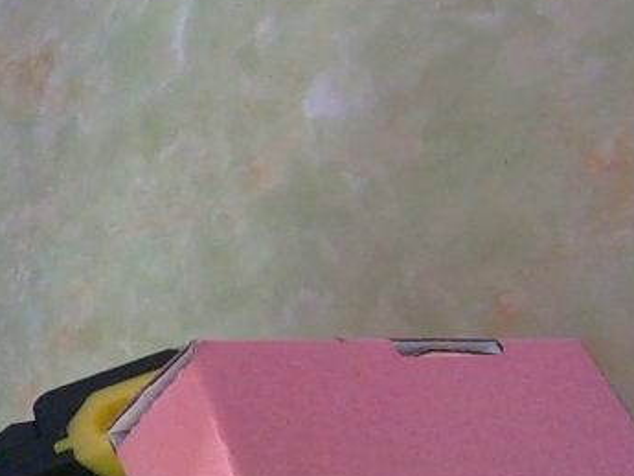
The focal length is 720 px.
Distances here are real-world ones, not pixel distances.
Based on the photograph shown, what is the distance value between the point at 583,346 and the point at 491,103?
0.081m

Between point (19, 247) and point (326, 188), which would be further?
point (19, 247)

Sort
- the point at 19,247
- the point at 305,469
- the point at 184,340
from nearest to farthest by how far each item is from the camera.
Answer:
the point at 305,469, the point at 184,340, the point at 19,247

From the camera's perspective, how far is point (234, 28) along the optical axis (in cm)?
30.6

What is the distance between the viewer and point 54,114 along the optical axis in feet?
1.337

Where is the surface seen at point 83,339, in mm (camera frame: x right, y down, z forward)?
(-119, 52, 364)

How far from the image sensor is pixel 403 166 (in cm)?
23.9

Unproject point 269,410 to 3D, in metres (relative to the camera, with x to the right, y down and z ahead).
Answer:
(-0.007, 0.026, 0.104)

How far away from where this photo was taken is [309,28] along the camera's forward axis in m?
0.276

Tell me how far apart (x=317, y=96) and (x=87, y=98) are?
0.551ft

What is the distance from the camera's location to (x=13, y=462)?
15.9 cm

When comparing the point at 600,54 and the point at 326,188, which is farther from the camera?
the point at 326,188

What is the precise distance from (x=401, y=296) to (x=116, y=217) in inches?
6.93

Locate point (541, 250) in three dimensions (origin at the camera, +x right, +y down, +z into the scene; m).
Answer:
(0.064, 0.004, 0.203)

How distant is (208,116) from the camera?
1.023ft

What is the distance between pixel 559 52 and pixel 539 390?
0.105 m

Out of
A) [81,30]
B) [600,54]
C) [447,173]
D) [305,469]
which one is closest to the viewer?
[305,469]

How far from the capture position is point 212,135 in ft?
1.012

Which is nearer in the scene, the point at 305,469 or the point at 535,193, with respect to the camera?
the point at 305,469

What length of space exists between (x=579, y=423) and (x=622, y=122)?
0.284 ft

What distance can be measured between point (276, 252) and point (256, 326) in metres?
0.030

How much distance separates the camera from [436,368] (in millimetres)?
134

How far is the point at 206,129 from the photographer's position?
0.312m
